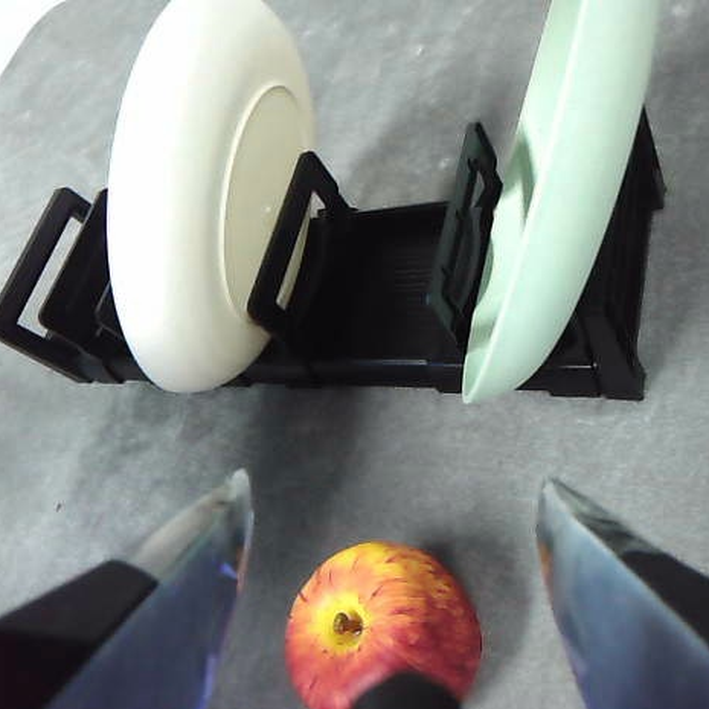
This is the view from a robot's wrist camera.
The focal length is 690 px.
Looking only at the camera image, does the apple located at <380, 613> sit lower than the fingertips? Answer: yes
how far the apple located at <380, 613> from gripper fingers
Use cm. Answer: 13 cm
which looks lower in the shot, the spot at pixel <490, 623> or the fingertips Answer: the spot at pixel <490, 623>
